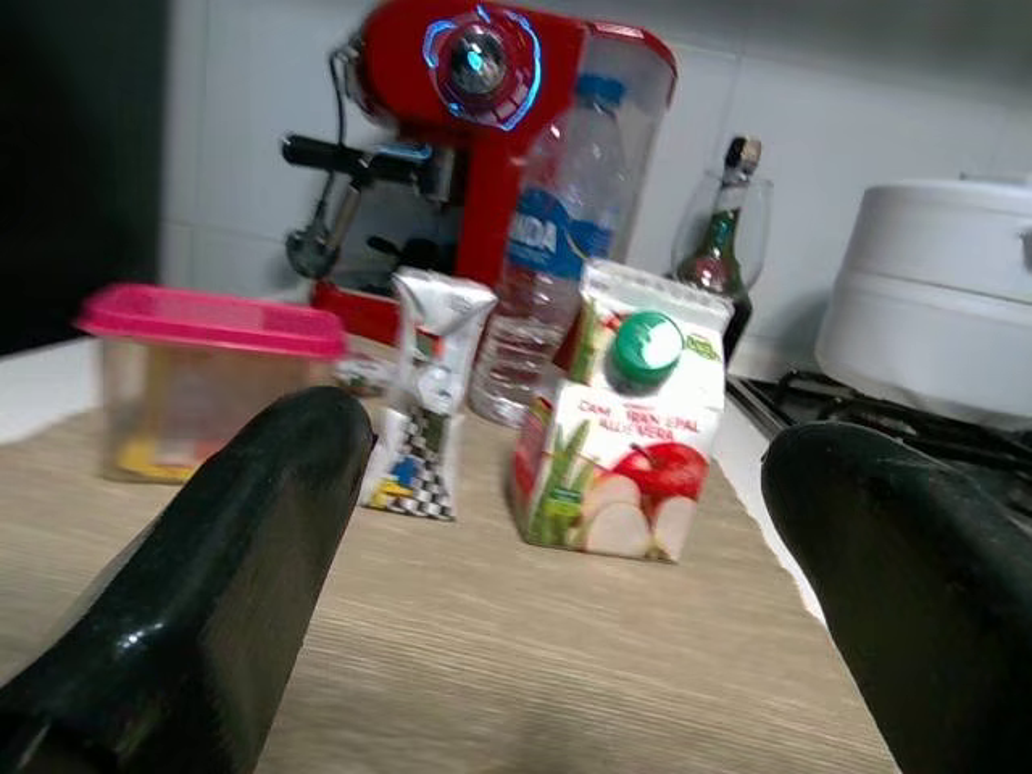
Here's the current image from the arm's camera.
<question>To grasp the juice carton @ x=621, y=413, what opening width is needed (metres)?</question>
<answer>0.080 m</answer>
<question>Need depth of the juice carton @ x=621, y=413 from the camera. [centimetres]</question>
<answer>26.7 cm</answer>
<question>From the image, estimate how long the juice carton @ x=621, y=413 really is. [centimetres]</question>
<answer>12.0 cm</answer>
